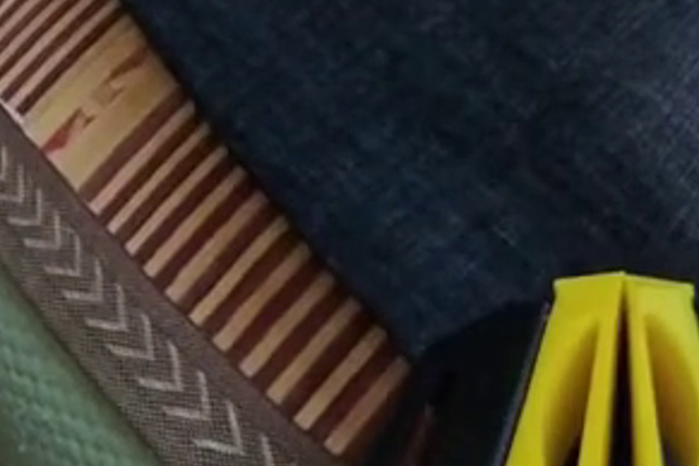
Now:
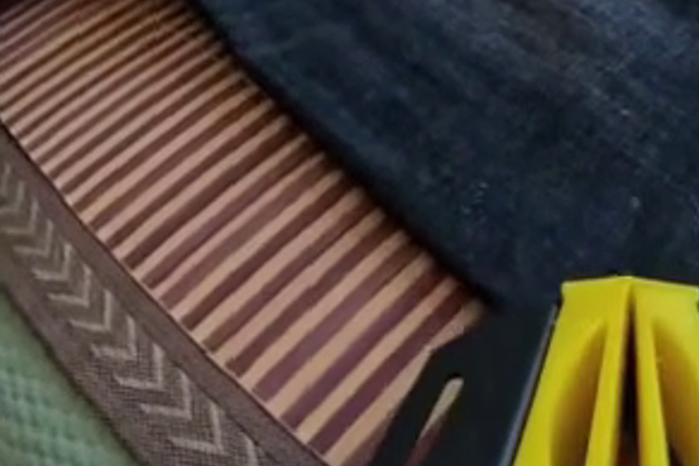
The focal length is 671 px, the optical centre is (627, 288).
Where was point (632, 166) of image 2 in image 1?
out of view
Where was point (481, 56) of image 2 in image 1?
out of view
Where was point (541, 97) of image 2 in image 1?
out of view
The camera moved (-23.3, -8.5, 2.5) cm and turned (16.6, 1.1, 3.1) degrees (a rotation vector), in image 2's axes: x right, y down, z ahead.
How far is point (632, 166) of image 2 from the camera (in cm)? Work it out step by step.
In image 1: out of view, so can't triangulate
Depth ~ 29.4 cm
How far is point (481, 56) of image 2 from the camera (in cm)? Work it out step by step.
In image 1: out of view, so can't triangulate
Depth ~ 31.5 cm
